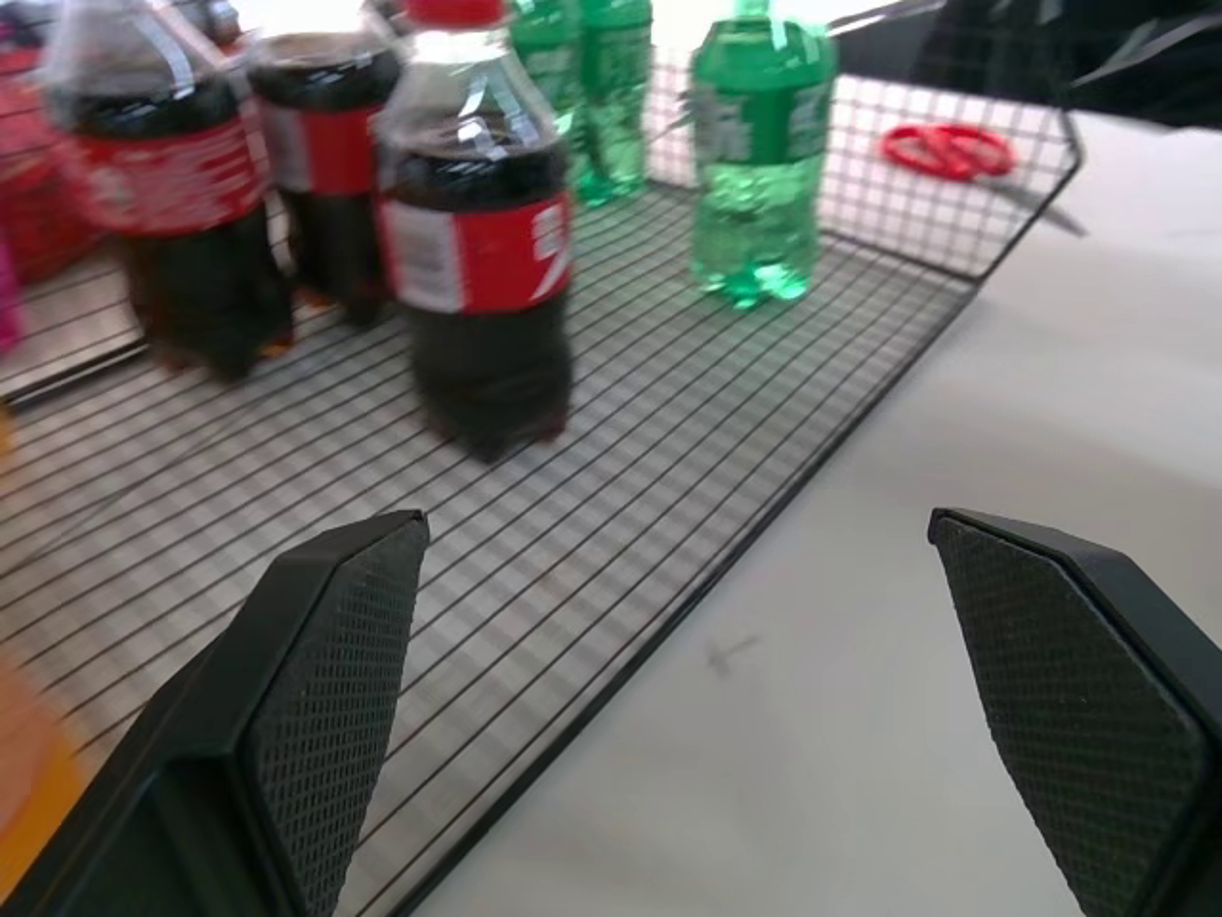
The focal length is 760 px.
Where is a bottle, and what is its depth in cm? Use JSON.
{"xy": [478, 214], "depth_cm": 21.7}
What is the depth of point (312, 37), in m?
0.277
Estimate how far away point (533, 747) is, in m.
0.197
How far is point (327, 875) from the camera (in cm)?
7.0
